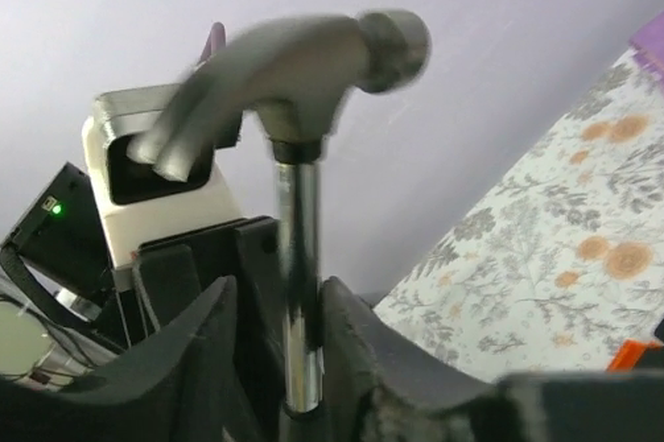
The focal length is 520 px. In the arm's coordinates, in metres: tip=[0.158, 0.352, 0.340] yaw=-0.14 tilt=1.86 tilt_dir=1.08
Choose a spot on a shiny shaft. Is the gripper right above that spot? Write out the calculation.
Shiny shaft: pixel (296, 178)
Going straight down, the gripper lands: below the image
Error right in the image ~ 0.034 m
Error up in the image ~ -0.017 m (measured parallel to the ground, though from here the point appears above the landing spot)
Image right, in the arm's axes = (cos(yaw), sin(yaw)) = (cos(-0.14), sin(-0.14)) = (0.990, -0.140)
Image up, in the arm's axes = (-sin(yaw), cos(yaw)) = (0.140, 0.990)
Move = error right * image right + error up * image up = 0.034 * (0.990, -0.140) + (-0.017) * (0.140, 0.990) = (0.031, -0.022) m
Target = tip + move = (0.158, 0.352) + (0.031, -0.022) = (0.189, 0.330) m
Length of the move = sqrt(0.031**2 + (-0.022)**2) = 0.038 m
Lined up (within 0.02 m)? 0.038 >= 0.02, so no
